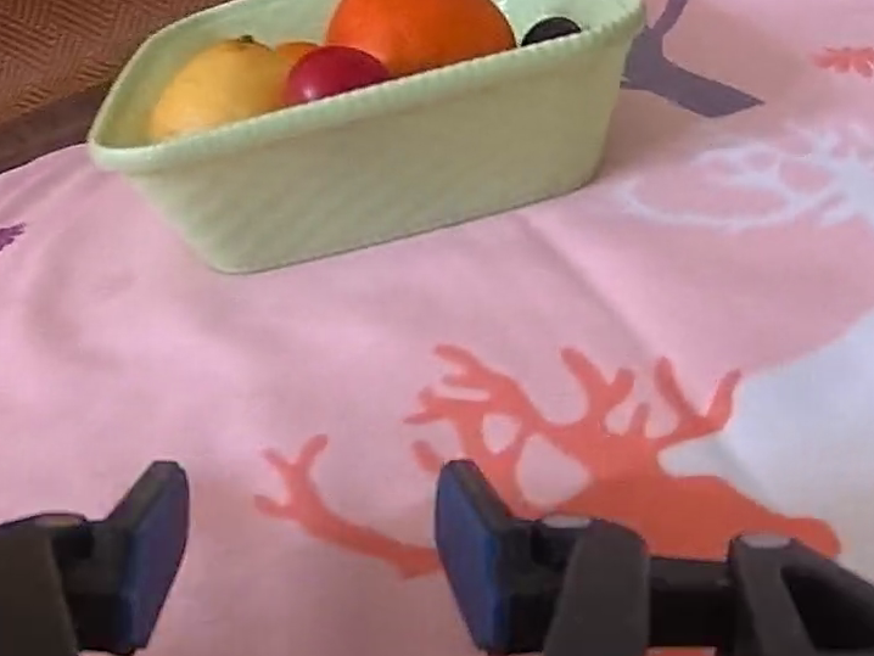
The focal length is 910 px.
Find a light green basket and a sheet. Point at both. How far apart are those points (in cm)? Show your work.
Light green basket: pixel (480, 136), depth ≈ 24.4 cm
Sheet: pixel (864, 296), depth ≈ 18.6 cm
Difference across the image ≈ 9.5 cm
Depth difference = 24.4 - 18.6 = 5.8 cm
Total distance = sqrt(difference across the image^2 + depth difference^2) = sqrt(9.5^2 + 5.8^2) = 11.1 cm
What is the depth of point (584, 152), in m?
0.255
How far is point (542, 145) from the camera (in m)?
0.249
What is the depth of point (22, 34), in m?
0.519
